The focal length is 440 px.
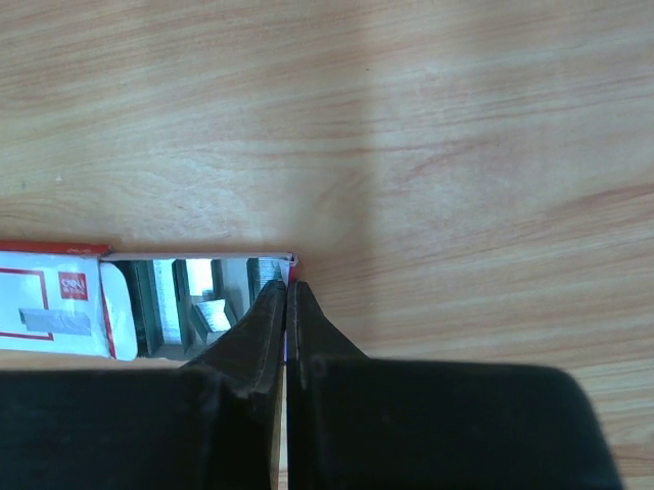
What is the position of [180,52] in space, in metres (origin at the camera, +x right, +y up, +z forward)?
(-0.044, 0.058, 0.128)

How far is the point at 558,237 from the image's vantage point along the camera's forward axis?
143 millimetres

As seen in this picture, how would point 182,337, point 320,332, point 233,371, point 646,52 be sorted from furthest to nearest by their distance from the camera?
point 182,337 → point 646,52 → point 320,332 → point 233,371

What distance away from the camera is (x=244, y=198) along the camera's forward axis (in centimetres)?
14.2

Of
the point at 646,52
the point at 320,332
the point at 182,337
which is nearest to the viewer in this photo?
the point at 320,332

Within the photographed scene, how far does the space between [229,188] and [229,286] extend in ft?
0.108

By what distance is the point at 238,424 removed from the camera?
45 mm

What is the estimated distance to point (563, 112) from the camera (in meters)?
0.131

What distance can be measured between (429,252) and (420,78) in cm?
5.4

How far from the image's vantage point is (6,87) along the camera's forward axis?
5.19 inches

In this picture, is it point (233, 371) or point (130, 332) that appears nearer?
point (233, 371)

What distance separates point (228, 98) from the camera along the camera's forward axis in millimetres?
132

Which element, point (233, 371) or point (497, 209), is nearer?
point (233, 371)

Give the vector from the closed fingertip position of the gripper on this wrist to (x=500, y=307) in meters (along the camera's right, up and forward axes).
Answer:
(0.072, -0.004, 0.002)

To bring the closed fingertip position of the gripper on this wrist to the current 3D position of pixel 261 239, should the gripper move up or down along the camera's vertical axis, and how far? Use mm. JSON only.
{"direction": "up", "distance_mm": 19}

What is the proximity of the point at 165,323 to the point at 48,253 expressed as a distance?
0.149 ft

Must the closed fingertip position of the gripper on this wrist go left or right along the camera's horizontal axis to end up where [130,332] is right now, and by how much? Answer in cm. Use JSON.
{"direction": "left", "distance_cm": 5.3}

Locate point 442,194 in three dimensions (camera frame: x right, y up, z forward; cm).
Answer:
(3.6, 1.6, 14.0)

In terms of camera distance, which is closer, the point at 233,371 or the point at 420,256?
the point at 233,371

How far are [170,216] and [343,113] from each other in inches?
2.61

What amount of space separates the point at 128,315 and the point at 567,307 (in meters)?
0.146

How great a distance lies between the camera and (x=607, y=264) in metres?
0.145

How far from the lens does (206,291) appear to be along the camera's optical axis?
0.478 feet

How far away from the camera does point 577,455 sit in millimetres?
31

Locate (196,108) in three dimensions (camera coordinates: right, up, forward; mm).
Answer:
(-41, 43, 133)

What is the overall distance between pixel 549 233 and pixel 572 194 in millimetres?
13

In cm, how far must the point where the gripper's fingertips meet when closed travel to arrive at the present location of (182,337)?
3.9
